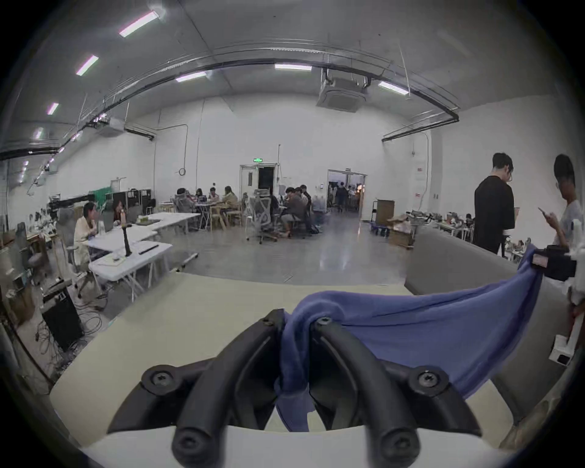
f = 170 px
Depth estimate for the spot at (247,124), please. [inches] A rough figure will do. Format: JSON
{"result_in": 234}
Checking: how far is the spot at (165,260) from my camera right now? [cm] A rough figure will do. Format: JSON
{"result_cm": 180}
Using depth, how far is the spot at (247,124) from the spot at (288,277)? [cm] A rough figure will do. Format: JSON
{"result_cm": 636}
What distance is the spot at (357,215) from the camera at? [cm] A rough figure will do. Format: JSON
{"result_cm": 743}
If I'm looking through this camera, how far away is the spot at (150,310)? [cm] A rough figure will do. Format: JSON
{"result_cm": 75}
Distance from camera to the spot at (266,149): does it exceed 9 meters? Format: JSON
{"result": false}
